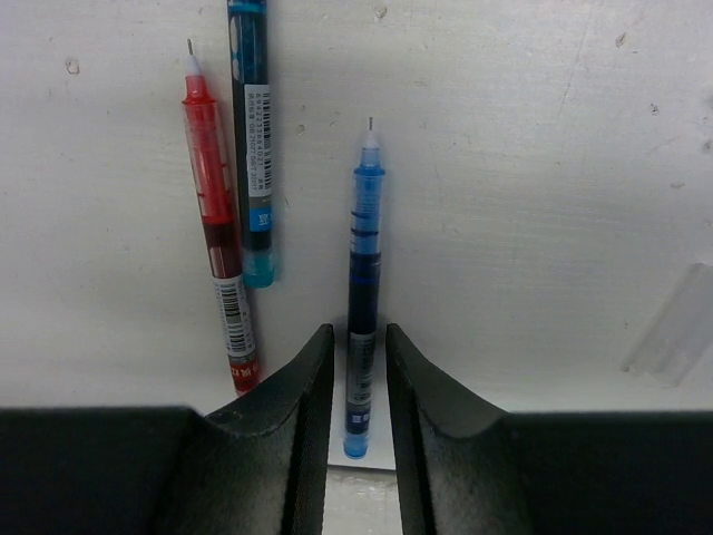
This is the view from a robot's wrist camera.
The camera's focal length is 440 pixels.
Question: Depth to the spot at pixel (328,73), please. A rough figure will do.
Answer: The camera is 12 cm from the spot at pixel (328,73).

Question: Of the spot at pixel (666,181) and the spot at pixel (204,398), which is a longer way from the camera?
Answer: Probably the spot at pixel (204,398).

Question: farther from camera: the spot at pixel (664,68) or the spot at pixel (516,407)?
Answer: The spot at pixel (516,407) is the more distant one.

